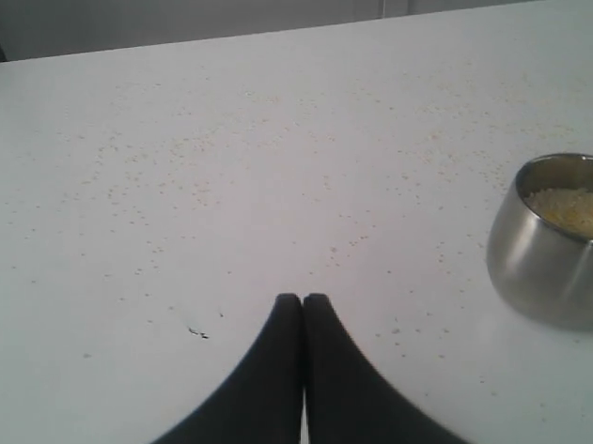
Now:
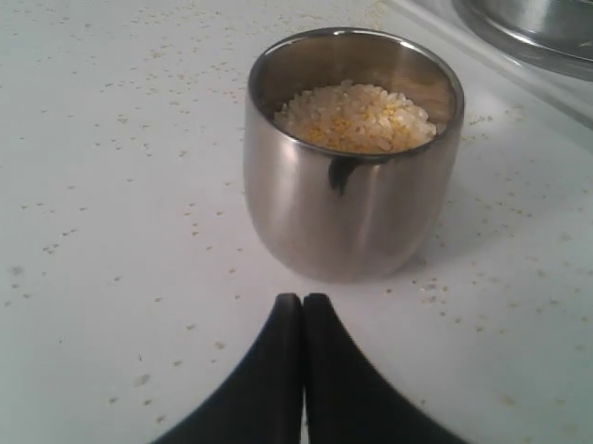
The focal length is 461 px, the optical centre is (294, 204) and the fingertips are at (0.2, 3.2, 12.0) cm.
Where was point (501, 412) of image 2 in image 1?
out of view
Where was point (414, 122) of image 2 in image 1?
out of view
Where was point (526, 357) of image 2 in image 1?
out of view
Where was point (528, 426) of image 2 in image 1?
out of view
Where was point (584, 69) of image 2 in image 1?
out of view
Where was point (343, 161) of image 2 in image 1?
[567, 239]
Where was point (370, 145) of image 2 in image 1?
[589, 233]
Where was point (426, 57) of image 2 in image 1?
out of view
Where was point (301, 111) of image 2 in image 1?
[543, 201]
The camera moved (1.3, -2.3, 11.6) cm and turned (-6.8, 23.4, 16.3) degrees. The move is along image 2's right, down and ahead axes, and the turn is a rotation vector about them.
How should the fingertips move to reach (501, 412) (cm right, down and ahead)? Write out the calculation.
Same point in image 1: out of view, so can't triangulate
Estimated depth ≈ 15.3 cm
Right of the camera = (x − centre x) × depth ÷ focal length = (501 − 294) × 15.3 ÷ 461 = 6.9 cm
Down from the camera = (y − centre y) × depth ÷ focal length = (412 − 204) × 15.3 ÷ 461 = 6.9 cm
From the fingertips = (right, down, depth) − fingertips = (6.9, 6.9, 15.3) − (0.2, 3.2, 12.0) = (6.7, 3.7, 3.3) cm
Between the fingers? no
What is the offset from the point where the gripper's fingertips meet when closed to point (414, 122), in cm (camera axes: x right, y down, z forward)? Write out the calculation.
Same point in image 1: out of view, so can't triangulate
Estimated depth ≈ 16.2 cm
Right of the camera = (x − centre x) × depth ÷ focal length = (414 − 294) × 16.2 ÷ 461 = 4.2 cm
Down from the camera = (y − centre y) × depth ÷ focal length = (122 − 204) × 16.2 ÷ 461 = -2.9 cm
From the fingertips = (right, down, depth) − fingertips = (4.2, -2.9, 16.2) − (0.2, 3.2, 12.0) = (4.0, -6.1, 4.2) cm
Between the fingers? no
